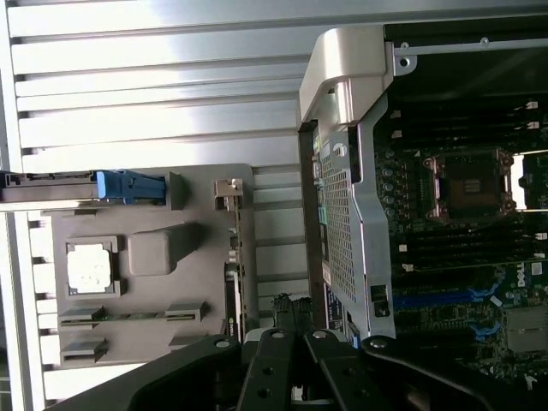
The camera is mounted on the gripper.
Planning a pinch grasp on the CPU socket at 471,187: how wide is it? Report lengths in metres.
That'd be about 0.084 m.
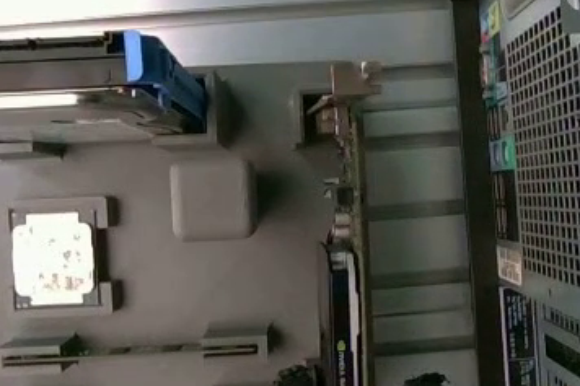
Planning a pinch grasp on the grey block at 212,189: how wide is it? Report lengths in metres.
That'd be about 0.029 m.
